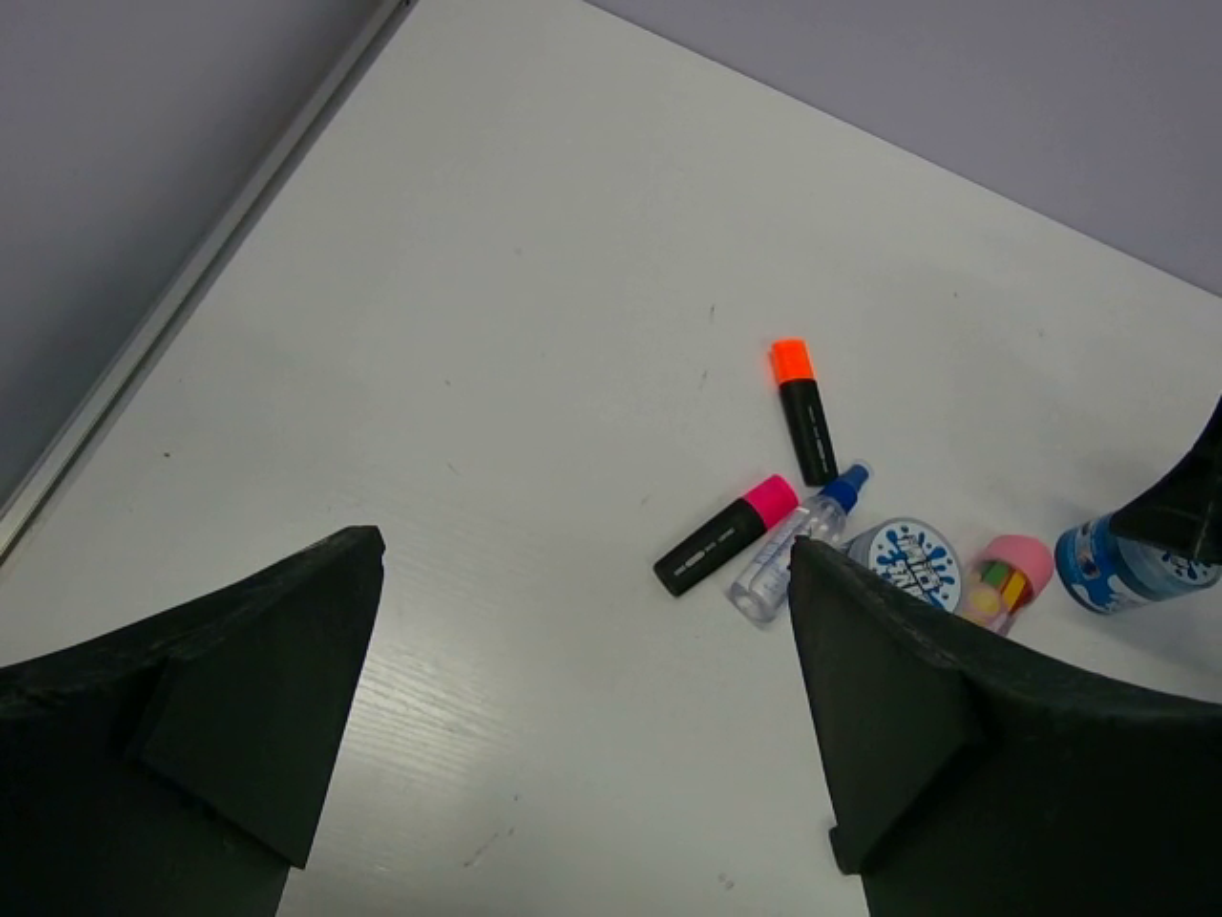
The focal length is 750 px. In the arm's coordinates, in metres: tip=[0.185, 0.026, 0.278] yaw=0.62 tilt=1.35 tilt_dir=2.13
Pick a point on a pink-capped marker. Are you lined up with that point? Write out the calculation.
Pink-capped marker: at (770, 501)
Spot straight below the gripper: (457, 720)
Gap right in the image ≈ 0.175 m
Gap up in the image ≈ 0.135 m
Image right, in the arm's axes = (cos(yaw), sin(yaw)) = (cos(0.62), sin(0.62)) = (0.814, 0.581)
Image up, in the arm's axes = (-sin(yaw), cos(yaw)) = (-0.581, 0.814)
Move = gap right · image right + gap up · image up = 0.175 · (0.814, 0.581) + 0.135 · (-0.581, 0.814) = (0.064, 0.212) m
Target = tip + move = (0.185, 0.026) + (0.064, 0.212) = (0.249, 0.238) m
Length of the move = √(0.064² + 0.212²) = 0.221 m
Lined up (within 0.02 m)? 0.221 ≥ 0.02, so no
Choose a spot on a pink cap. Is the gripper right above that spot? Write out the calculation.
Pink cap: at (1020, 553)
Spot straight below the gripper: (457, 720)
Gap right in the image ≈ 0.337 m
Gap up in the image ≈ 0.111 m
Image right, in the arm's axes = (cos(yaw), sin(yaw)) = (cos(0.62), sin(0.62)) = (0.814, 0.581)
Image up, in the arm's axes = (-sin(yaw), cos(yaw)) = (-0.581, 0.814)
Move = gap right · image right + gap up · image up = 0.337 · (0.814, 0.581) + 0.111 · (-0.581, 0.814) = (0.210, 0.286) m
Target = tip + move = (0.185, 0.026) + (0.210, 0.286) = (0.395, 0.312) m
Length of the move = √(0.210² + 0.286²) = 0.355 m
Lined up (within 0.02 m)? 0.355 ≥ 0.02, so no
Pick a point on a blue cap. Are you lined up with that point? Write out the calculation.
Blue cap: at (846, 488)
Spot straight below the gripper: (457, 720)
Gap right in the image ≈ 0.226 m
Gap up in the image ≈ 0.147 m
Image right, in the arm's axes = (cos(yaw), sin(yaw)) = (cos(0.62), sin(0.62)) = (0.814, 0.581)
Image up, in the arm's axes = (-sin(yaw), cos(yaw)) = (-0.581, 0.814)
Move = gap right · image right + gap up · image up = 0.226 · (0.814, 0.581) + 0.147 · (-0.581, 0.814) = (0.099, 0.251) m
Target = tip + move = (0.185, 0.026) + (0.099, 0.251) = (0.284, 0.277) m
Length of the move = √(0.099² + 0.251²) = 0.270 m
Lined up (within 0.02 m)? 0.270 ≥ 0.02, so no
